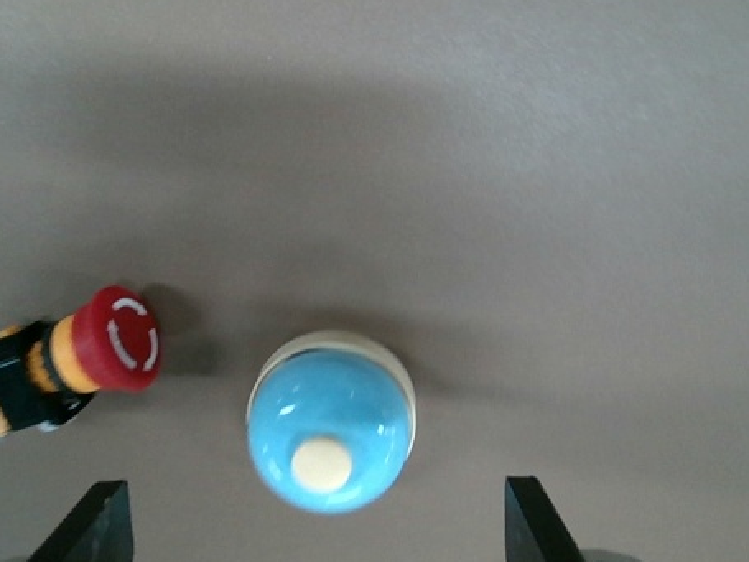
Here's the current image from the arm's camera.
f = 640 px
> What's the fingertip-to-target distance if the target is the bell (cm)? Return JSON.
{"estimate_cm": 4.9}
